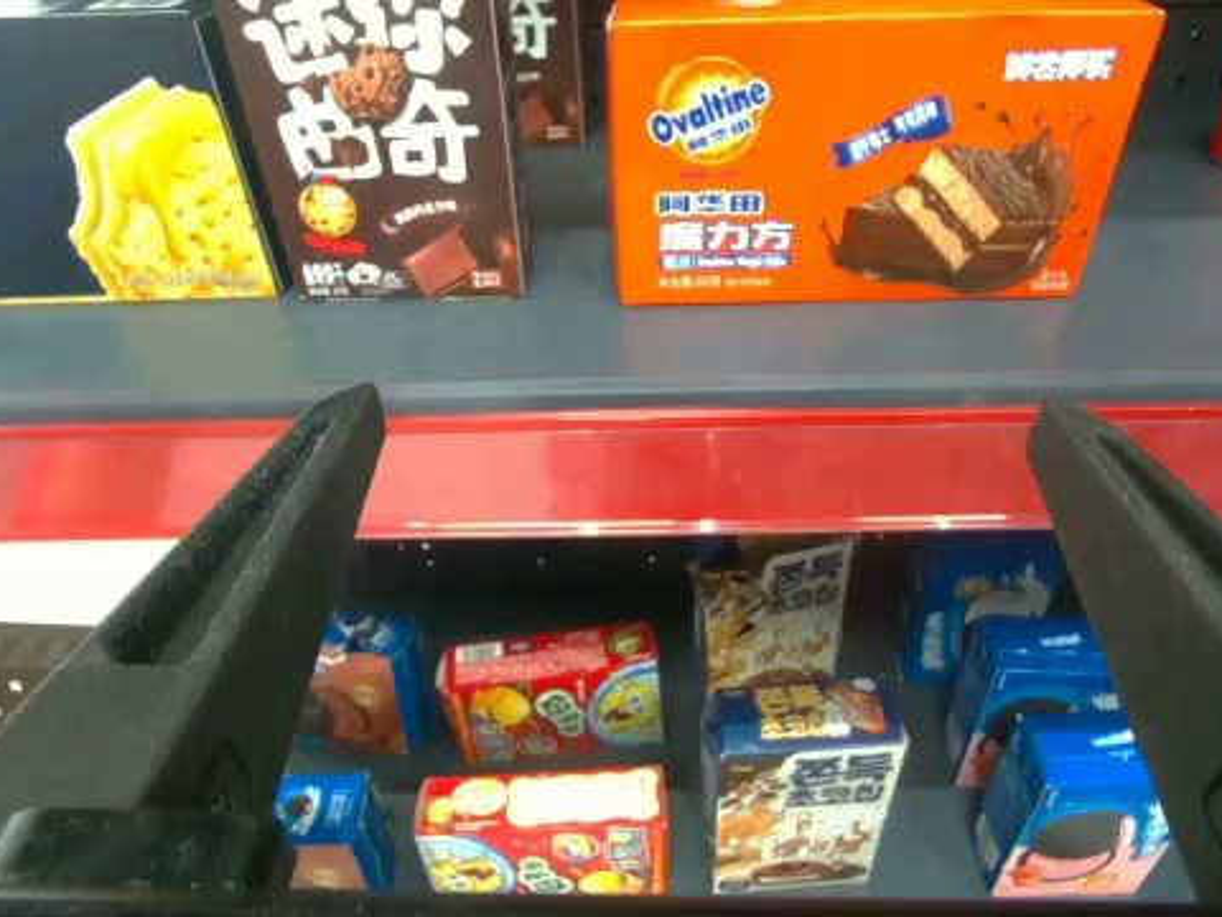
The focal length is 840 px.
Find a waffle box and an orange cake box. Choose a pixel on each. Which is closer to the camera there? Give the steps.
Waffle box: at (36, 179), depth ≈ 28.8 cm
Orange cake box: at (869, 143), depth ≈ 26.2 cm
Compare the depths: 26.2 < 28.8
Closer to the camera: orange cake box
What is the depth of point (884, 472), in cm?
24.5
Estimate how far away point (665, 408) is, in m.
0.249
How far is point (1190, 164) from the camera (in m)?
0.422
